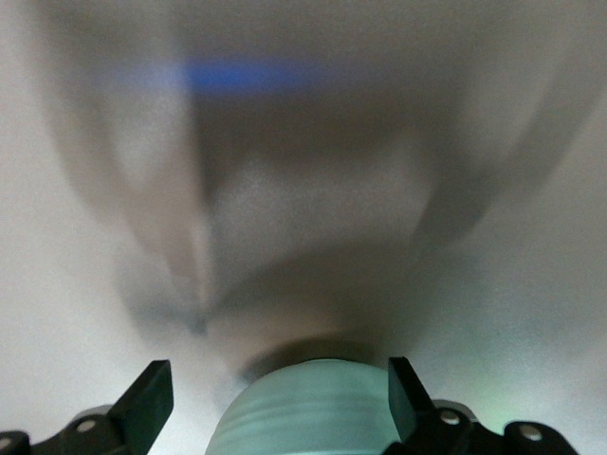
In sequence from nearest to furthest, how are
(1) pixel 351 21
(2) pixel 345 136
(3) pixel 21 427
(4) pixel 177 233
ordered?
(1) pixel 351 21 → (2) pixel 345 136 → (4) pixel 177 233 → (3) pixel 21 427

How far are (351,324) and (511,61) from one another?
5.09 inches

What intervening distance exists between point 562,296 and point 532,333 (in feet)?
0.10

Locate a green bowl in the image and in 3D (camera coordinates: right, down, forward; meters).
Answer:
(303, 412), at (-0.001, 0.076, 0.152)

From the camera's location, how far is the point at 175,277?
0.15m

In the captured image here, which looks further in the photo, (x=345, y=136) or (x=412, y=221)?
(x=412, y=221)

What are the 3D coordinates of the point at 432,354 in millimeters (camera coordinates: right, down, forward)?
(72, 71, 206)

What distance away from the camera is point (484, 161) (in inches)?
4.79

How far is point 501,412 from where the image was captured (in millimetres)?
260

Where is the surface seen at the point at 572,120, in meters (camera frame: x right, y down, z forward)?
(0.083, -0.034, 0.113)

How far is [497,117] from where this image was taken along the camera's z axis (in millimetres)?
111

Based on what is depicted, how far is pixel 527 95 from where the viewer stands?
0.11 metres

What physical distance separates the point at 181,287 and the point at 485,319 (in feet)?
0.49

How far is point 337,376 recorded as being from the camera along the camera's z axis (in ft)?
0.56

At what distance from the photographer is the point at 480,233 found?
0.14 m

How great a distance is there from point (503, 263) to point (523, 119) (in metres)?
0.07

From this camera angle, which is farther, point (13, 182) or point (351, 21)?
point (13, 182)

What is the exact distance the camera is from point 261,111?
0.346 feet
